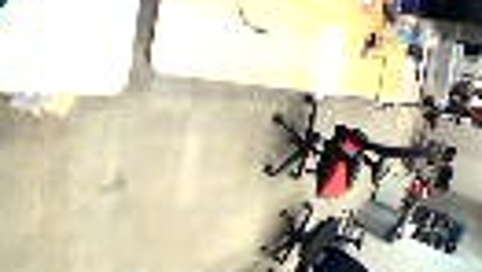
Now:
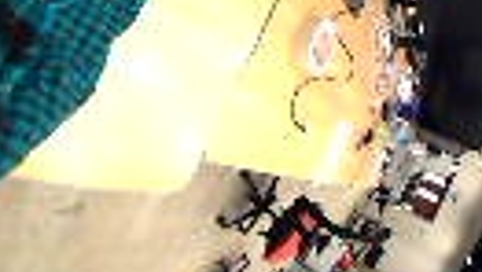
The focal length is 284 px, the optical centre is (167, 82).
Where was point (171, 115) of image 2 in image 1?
[78, 23]
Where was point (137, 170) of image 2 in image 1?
[66, 72]
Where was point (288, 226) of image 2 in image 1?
[333, 157]
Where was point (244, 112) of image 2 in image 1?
[181, 23]
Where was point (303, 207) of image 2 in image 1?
[343, 135]
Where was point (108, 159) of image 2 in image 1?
[38, 66]
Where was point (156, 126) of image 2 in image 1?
[69, 34]
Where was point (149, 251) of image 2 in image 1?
[203, 214]
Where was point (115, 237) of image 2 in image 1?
[165, 205]
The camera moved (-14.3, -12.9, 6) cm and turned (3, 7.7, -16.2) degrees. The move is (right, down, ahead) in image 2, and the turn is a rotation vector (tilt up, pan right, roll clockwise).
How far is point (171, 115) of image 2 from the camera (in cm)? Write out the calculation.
In image 1: (78, 23)
Lens distortion: small
Corrected for the turn = (78, 23) rotated by (-3, -7.7, 16.2) degrees = (55, 7)
Parallax in x = 55 − 171 = -116 px
Pixels from centre = 55 − 167 = -112 px
Depth = (focal length × move right − pixels from centre × move ahead) / parallax = (284 × (-14.3) − (-112) × 6) / (-116) = (-4061.2 − (-672)) / (-116) = -3389.2 / (-116) = 29.2 cm
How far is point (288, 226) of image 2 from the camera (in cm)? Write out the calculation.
In image 1: (333, 157)
Lens distortion: too large to triangulate
Depth by eye ≈ 163.0 cm
